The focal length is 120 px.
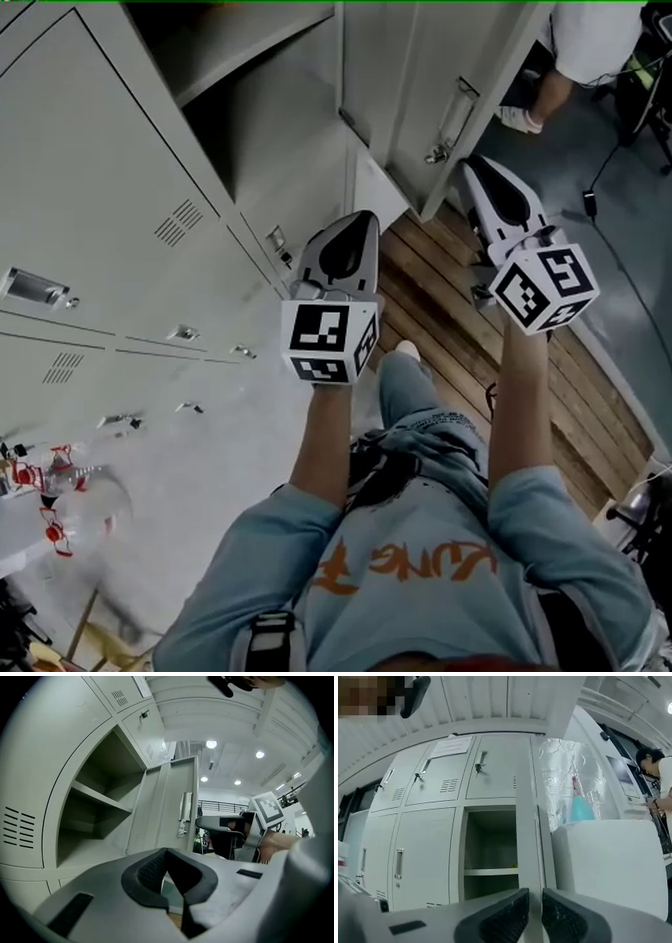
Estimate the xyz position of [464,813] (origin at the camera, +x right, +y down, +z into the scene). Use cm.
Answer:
(-14.4, 1.0, 42.0)

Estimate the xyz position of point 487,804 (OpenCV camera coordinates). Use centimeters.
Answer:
(-6.2, -1.8, 42.4)

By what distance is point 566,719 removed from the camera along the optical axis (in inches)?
44.77

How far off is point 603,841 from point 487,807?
40.4 centimetres

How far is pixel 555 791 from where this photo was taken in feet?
1.682

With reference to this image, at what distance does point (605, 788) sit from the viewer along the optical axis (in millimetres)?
503

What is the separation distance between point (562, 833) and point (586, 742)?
1835 mm

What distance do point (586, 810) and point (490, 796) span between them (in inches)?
14.16

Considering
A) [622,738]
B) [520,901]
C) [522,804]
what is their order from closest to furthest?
[520,901] → [522,804] → [622,738]

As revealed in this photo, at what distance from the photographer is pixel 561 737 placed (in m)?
1.364

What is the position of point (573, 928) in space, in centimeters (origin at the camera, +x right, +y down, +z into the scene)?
(3.8, 7.3, 4.2)

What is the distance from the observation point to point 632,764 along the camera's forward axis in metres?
1.708

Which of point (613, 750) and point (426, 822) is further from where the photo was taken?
point (613, 750)

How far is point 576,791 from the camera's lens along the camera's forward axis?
1.412 feet

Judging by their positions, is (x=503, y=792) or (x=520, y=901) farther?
(x=503, y=792)

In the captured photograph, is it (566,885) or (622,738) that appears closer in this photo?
(566,885)

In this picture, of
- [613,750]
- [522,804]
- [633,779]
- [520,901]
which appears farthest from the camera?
[613,750]

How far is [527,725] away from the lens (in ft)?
4.453

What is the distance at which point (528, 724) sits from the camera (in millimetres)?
1365

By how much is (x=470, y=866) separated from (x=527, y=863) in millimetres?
346

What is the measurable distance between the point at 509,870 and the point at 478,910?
336 millimetres

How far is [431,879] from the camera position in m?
0.321

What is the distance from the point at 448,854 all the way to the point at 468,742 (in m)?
0.546
